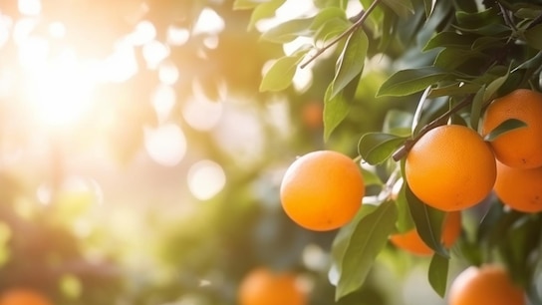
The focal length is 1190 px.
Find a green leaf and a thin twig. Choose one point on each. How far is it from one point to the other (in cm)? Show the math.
Green leaf: pixel (365, 247), depth ≈ 96.6 cm
Thin twig: pixel (430, 127), depth ≈ 91.5 cm
Difference across the image ≈ 10.6 cm
Depth difference = 96.6 - 91.5 = 5.1 cm
Distance = √(difference across the image² + depth difference²) = √(10.6² + 5.1²) = 11.8 cm
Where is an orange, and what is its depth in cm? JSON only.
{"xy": [450, 167], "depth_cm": 86.9}
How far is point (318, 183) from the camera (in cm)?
91.0
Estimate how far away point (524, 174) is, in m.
0.959
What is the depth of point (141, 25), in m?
1.333
